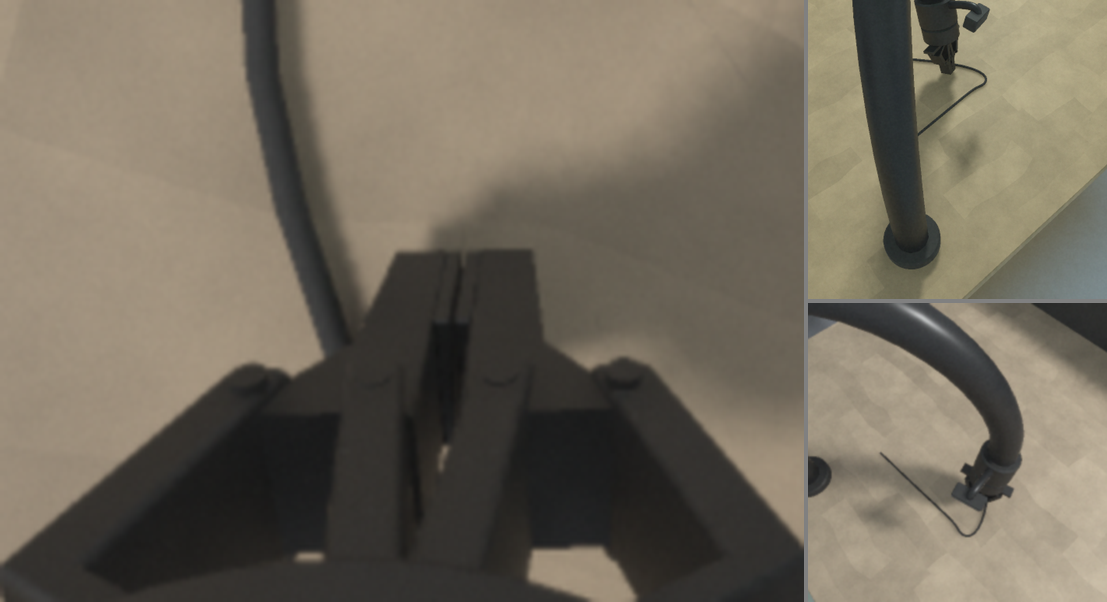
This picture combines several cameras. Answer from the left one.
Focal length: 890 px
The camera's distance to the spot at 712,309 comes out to 0.151m.
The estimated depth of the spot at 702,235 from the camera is 0.147m.
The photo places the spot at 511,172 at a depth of 0.144m.
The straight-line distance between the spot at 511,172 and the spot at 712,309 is 0.044m.
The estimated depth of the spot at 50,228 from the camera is 0.148m.
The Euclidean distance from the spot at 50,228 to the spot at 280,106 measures 0.040m.
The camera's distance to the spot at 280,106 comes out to 0.137m.
